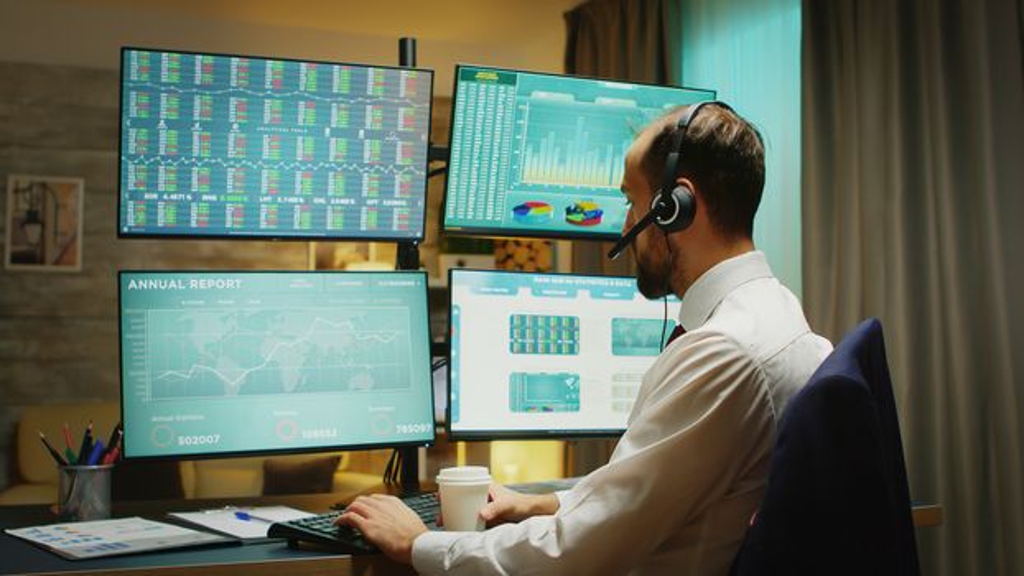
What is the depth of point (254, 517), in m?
1.757
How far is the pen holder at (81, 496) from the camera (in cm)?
175.1
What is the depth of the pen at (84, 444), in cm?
179.6
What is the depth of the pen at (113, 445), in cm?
181.5
